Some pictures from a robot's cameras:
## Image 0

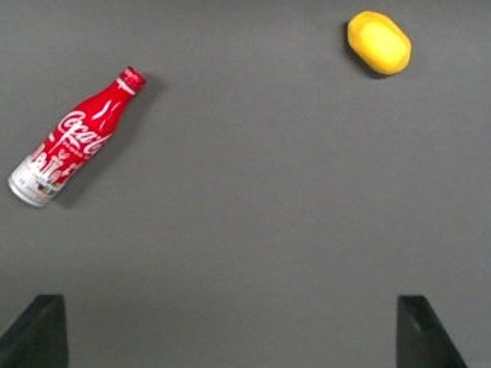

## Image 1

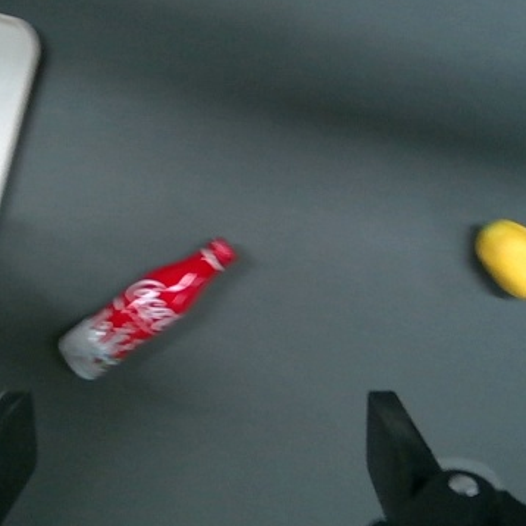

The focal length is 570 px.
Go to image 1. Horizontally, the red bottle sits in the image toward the left.
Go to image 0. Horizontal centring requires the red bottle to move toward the right.
